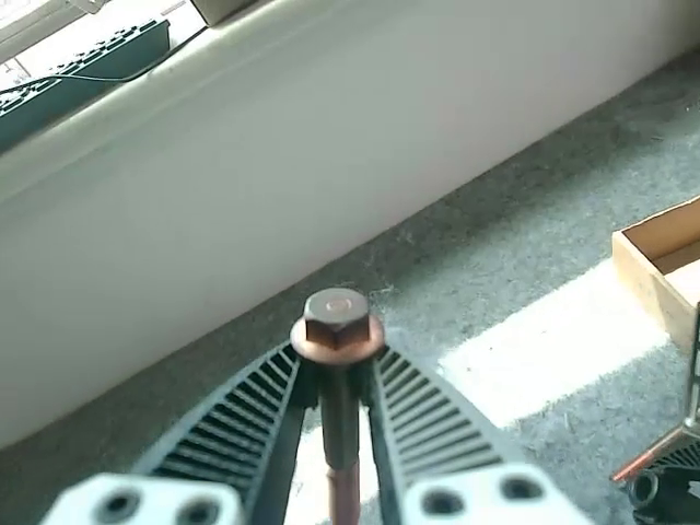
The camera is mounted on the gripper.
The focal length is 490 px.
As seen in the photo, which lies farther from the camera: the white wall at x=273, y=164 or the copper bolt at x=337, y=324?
the white wall
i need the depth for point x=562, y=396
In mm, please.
around 356mm
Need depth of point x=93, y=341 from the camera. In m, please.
around 0.522m
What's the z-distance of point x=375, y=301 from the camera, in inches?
around 19.5in
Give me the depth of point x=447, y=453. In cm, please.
around 8.5cm
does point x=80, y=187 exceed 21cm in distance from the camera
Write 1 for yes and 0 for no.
1
